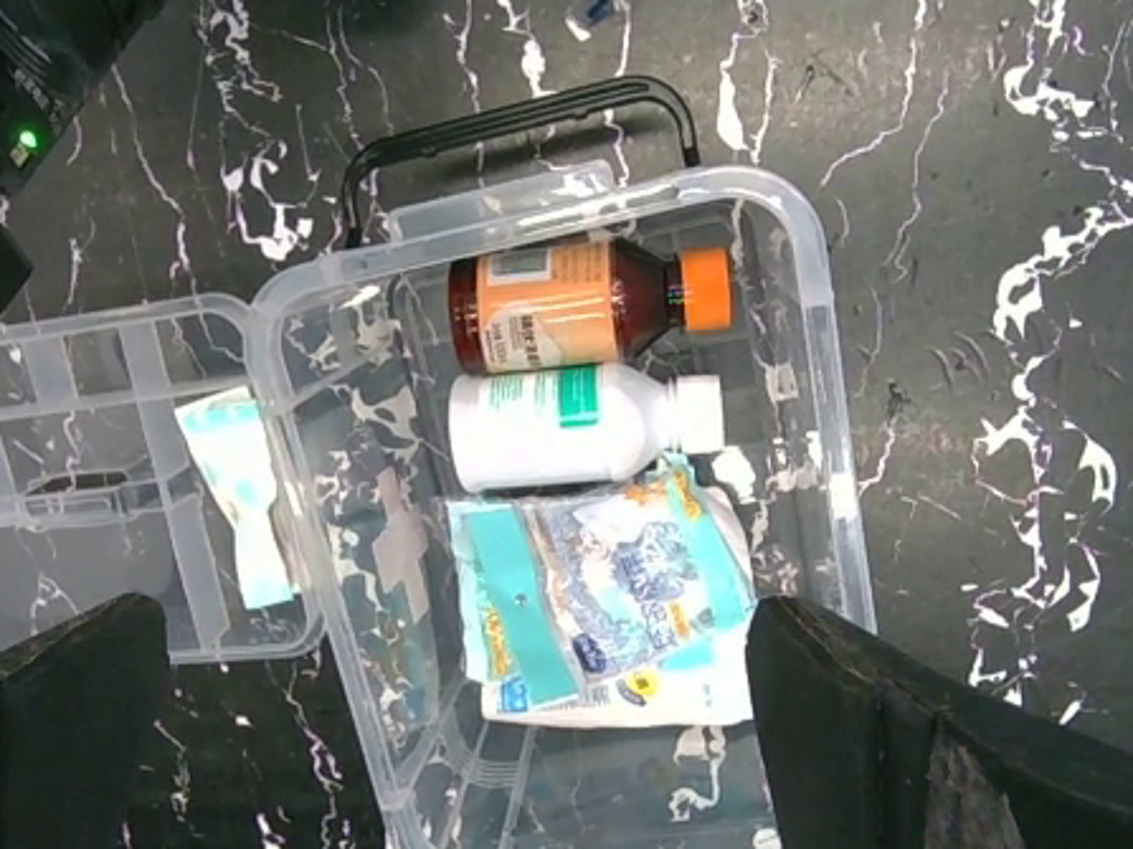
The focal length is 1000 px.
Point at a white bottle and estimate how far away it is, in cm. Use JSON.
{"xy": [589, 421], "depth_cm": 36.0}
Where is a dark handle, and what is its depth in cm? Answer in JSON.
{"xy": [520, 117], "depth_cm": 37.2}
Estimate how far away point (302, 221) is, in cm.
40.0
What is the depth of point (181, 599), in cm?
45.7
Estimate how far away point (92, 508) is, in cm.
45.4
